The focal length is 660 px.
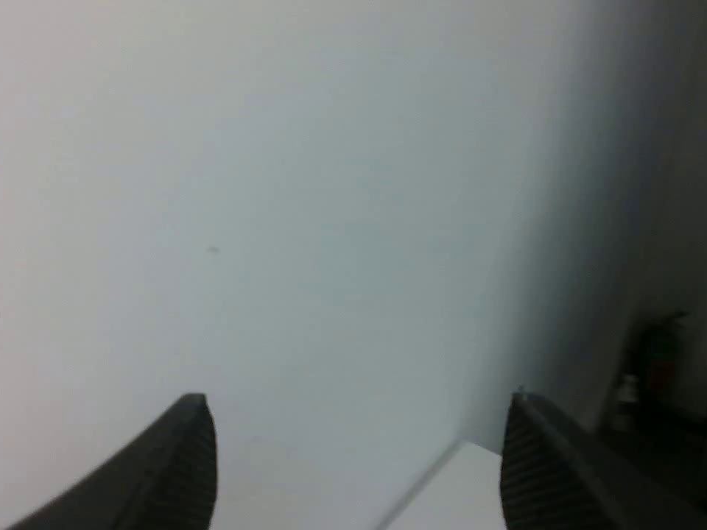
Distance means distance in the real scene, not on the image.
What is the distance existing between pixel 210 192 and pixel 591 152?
2.532 feet

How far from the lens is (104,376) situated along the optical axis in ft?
1.218

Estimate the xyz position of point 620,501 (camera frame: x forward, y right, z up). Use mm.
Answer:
(80, 32, -29)

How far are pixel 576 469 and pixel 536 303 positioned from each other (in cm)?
96.6

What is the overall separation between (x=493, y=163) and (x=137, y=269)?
18.09 inches

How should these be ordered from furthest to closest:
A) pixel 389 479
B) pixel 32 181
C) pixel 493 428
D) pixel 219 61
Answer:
pixel 493 428 → pixel 389 479 → pixel 219 61 → pixel 32 181

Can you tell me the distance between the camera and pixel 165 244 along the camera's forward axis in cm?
38.0

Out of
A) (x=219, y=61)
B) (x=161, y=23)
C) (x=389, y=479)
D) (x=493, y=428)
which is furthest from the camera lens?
(x=493, y=428)

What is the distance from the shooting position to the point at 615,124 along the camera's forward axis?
42.49 inches

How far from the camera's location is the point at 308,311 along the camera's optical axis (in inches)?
20.54

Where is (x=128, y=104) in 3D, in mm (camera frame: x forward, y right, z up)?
(335, -113, 81)

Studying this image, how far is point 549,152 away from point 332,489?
1.643ft

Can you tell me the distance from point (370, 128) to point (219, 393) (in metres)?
0.227

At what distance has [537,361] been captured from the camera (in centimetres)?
111.6

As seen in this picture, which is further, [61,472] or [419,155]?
[419,155]

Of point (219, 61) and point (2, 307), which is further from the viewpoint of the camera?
point (219, 61)

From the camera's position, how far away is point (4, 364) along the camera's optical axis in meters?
0.317

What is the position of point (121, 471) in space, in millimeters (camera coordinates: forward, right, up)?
(87, -30, -27)

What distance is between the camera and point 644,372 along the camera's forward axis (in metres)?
2.383

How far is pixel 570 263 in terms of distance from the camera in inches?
43.82

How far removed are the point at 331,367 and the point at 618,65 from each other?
26.98 inches

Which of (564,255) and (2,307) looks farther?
(564,255)

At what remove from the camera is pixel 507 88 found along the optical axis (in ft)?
2.249
